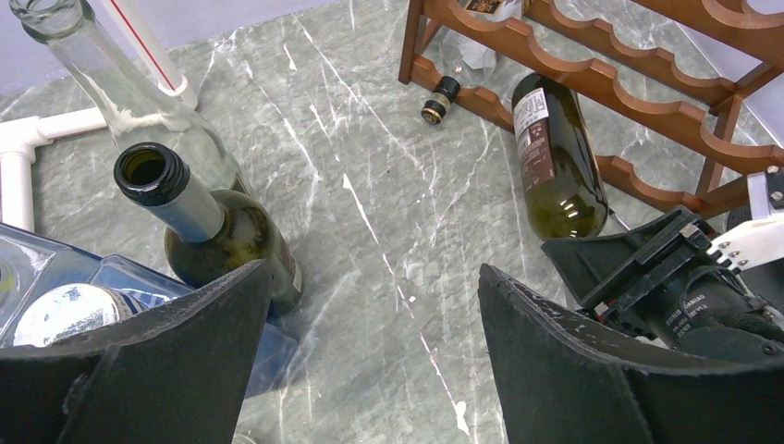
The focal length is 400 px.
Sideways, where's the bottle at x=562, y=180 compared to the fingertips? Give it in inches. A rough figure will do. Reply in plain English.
That's 7 inches right.

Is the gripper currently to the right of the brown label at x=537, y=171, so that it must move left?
No.

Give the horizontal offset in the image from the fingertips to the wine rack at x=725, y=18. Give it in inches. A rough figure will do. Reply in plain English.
11 inches right.

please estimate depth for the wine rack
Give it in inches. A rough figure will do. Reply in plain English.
Somewhere near 12 inches.

